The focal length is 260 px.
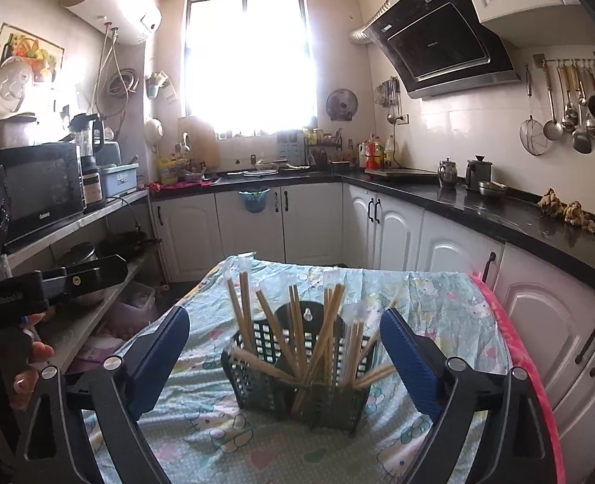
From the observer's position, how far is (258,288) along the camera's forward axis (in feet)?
2.081

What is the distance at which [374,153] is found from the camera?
175.8 centimetres

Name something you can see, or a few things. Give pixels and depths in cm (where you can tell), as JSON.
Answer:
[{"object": "light blue cartoon-cat cloth", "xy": [270, 446], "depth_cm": 24.6}, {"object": "dark green perforated basket", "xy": [329, 401], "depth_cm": 24.6}, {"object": "wall rail", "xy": [572, 61]}, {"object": "microwave", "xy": [42, 185]}]

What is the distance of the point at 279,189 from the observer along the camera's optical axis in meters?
1.560

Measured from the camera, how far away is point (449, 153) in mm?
1271

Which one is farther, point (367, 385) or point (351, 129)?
point (351, 129)

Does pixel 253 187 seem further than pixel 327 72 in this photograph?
No

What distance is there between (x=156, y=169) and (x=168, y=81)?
762mm

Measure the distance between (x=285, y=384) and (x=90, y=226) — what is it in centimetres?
158.7

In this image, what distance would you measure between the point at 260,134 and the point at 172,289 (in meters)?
1.382

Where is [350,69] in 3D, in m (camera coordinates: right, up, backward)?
(0.501, 1.545, -1.877)

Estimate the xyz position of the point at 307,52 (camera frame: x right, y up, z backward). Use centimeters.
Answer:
(10.9, 169.7, -182.6)

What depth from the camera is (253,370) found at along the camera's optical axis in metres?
0.265

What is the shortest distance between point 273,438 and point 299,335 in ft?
0.497

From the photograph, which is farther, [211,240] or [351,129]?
[351,129]

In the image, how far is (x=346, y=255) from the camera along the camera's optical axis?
1.761 metres

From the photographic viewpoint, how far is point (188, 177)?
161.7 cm

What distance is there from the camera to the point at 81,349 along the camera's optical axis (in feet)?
2.095
